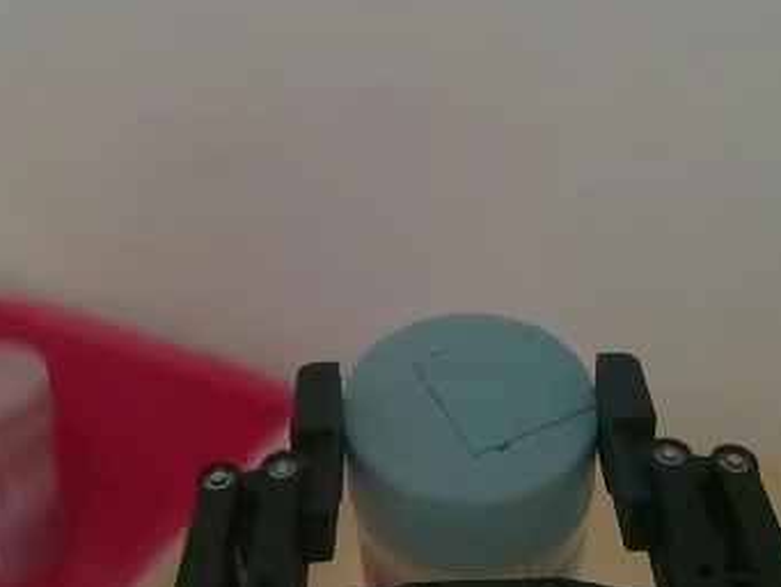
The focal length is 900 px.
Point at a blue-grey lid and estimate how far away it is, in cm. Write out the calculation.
Location: (470, 416)
Endpoints: (349, 455), (593, 441)
Apparent size = √((593 - 349)² + (455 - 441)²) = 244 px
Physical size ≈ 4.3 cm
Depth = focal length × physical size / apparent size = 900 × 4.3 / 244 = 15.9 cm
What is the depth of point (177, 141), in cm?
44.8
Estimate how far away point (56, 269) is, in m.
0.521
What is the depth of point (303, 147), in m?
0.418
